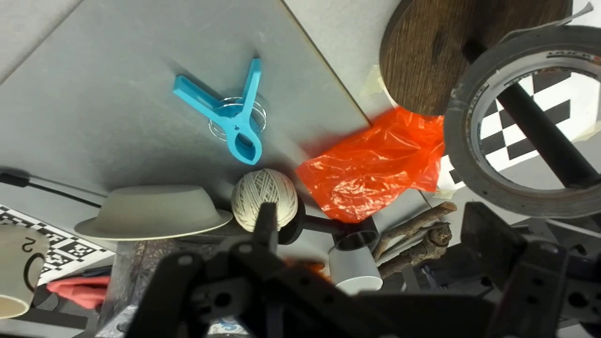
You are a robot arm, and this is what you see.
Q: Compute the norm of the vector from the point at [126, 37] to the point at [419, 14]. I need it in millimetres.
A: 249
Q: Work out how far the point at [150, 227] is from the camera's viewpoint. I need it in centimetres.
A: 32.4
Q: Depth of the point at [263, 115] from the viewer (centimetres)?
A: 36.6
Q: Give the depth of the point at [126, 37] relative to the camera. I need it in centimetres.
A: 28.8
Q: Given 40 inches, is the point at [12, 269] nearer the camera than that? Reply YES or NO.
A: YES
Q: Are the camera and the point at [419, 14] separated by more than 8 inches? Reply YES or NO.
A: YES
